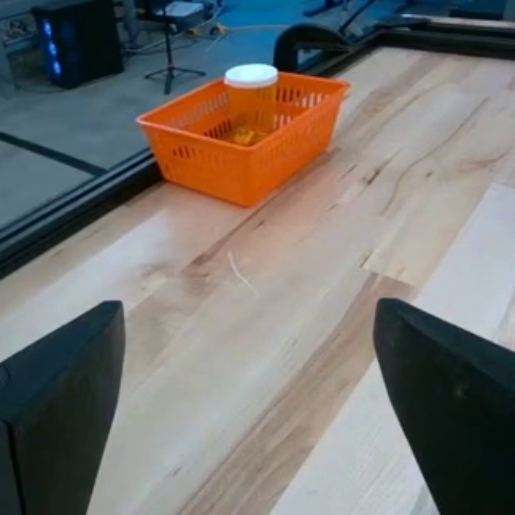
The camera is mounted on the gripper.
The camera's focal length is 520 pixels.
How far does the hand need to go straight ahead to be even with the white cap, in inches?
13.8

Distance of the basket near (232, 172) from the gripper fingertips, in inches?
10.7

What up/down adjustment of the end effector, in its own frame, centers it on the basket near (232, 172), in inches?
1.1 down

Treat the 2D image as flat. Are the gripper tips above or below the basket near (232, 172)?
below

